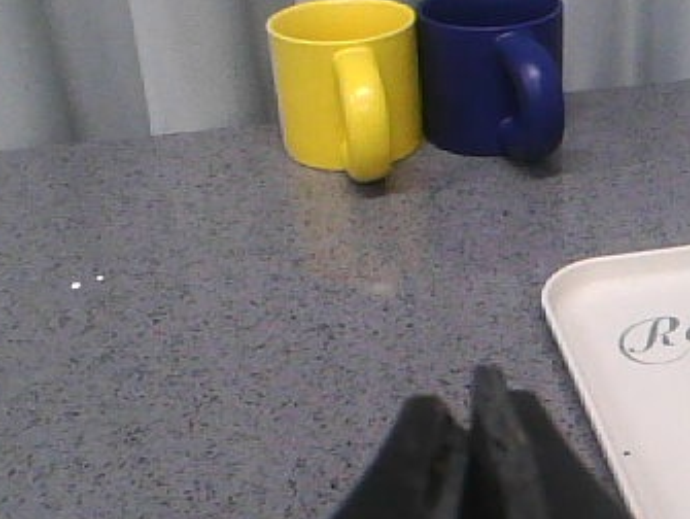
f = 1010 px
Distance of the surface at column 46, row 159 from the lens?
Approximately 668 millimetres.
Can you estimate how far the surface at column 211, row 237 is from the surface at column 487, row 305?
Roughly 165 millimetres.
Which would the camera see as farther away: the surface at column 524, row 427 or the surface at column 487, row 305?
the surface at column 487, row 305
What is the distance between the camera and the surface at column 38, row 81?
Approximately 673 millimetres.
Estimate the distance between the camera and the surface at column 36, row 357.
471 millimetres.
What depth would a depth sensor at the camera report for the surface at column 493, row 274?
Somewhere near 486 millimetres.
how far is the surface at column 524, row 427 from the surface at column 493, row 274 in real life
Around 384 millimetres, point to point.
